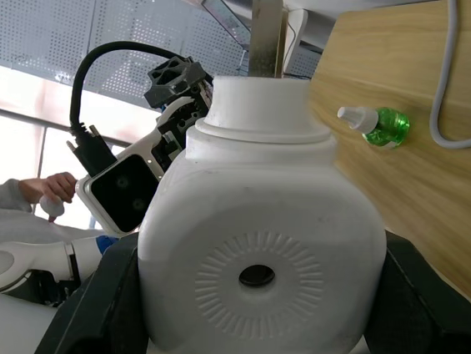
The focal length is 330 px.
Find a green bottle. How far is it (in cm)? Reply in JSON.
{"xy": [383, 127], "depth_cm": 35.8}
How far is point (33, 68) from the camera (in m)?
1.152
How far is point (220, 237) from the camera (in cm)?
7.0
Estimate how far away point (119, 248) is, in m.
0.081
